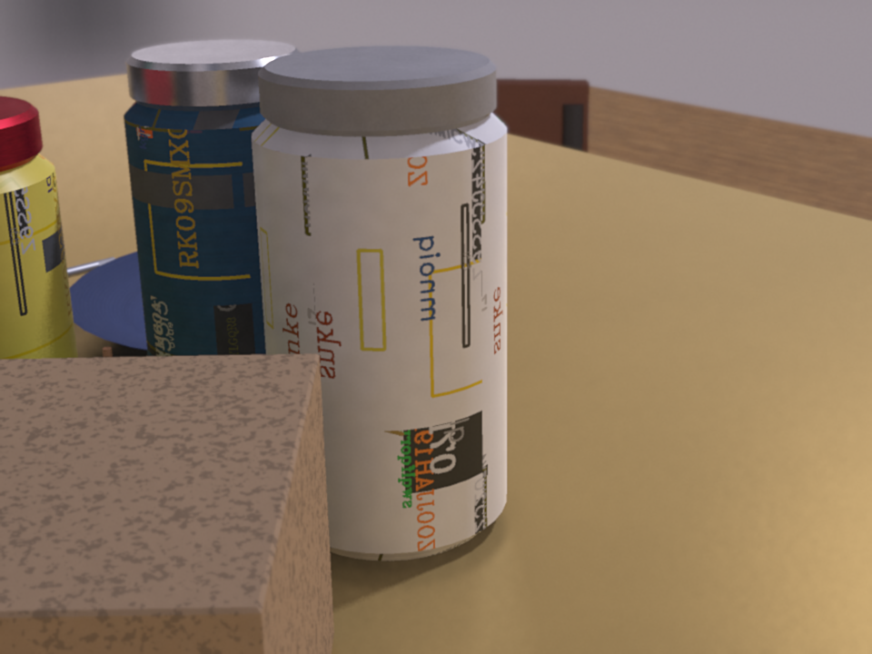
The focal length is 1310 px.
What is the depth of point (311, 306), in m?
0.371
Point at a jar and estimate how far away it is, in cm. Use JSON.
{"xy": [391, 282], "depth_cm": 36.3}
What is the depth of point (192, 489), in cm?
26.4
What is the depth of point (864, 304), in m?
0.610
